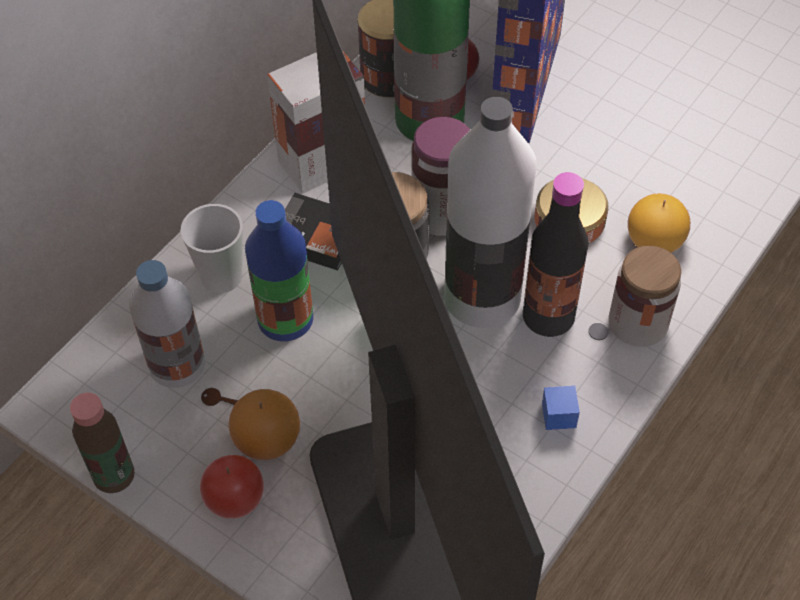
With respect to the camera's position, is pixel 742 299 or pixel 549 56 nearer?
pixel 549 56

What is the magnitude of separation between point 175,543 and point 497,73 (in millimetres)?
656

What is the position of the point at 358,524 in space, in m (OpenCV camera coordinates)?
(-0.042, 0.228, 1.325)

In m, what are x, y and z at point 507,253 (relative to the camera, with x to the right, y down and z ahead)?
(0.112, -0.049, 1.364)

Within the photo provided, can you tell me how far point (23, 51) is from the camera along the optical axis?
1.691m

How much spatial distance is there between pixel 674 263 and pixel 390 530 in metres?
0.413

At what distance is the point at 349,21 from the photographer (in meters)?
2.387

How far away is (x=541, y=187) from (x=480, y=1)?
0.334m

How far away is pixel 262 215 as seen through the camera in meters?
1.321

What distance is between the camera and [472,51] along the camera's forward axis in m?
1.652

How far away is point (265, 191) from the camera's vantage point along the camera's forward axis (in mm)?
1588

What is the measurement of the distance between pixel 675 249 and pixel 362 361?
0.383m

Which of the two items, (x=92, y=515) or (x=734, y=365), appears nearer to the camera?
(x=92, y=515)

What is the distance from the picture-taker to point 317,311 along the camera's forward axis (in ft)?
4.877

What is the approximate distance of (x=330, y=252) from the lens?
1501mm

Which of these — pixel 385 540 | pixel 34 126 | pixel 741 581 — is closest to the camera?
pixel 385 540

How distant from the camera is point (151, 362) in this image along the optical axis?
1.398 m
